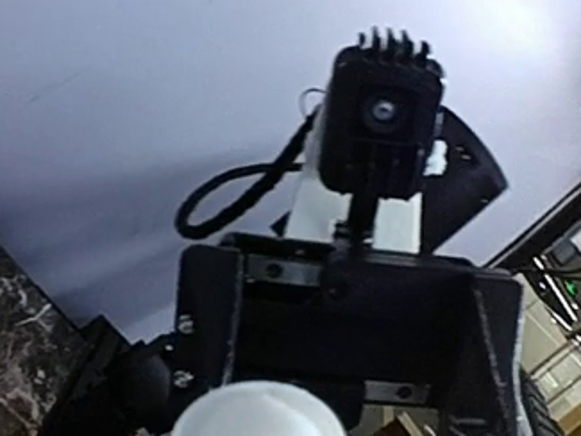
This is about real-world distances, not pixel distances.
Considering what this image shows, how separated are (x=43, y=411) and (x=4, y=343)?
0.082 metres

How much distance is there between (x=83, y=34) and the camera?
692 mm

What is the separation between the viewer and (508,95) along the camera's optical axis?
0.739 metres

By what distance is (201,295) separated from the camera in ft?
0.609

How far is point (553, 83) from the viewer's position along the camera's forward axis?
737 millimetres

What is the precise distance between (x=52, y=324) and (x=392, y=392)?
1.830 ft

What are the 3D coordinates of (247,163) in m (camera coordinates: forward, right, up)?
(0.747, -0.052, 0.067)

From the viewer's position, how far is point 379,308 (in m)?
0.218

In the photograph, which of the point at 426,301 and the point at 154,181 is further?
the point at 154,181

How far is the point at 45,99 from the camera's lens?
28.03 inches

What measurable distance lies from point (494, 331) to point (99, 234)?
2.145ft

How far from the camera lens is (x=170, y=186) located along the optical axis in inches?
29.58

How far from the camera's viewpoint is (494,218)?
786 millimetres

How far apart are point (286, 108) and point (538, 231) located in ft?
1.225

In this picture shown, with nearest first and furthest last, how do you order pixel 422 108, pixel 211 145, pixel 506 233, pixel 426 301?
pixel 422 108
pixel 426 301
pixel 211 145
pixel 506 233

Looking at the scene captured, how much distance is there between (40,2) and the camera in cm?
67.7

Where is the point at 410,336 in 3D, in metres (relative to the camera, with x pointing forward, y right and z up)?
(0.224, 0.045, -0.044)

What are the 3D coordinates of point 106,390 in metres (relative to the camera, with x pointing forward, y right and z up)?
(0.556, -0.173, -0.168)

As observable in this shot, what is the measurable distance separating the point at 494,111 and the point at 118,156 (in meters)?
0.476

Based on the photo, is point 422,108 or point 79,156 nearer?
point 422,108

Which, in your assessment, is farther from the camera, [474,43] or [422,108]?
[474,43]

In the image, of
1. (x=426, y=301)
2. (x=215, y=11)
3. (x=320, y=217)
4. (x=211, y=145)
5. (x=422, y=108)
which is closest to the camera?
(x=422, y=108)

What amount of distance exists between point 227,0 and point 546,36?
1.335ft
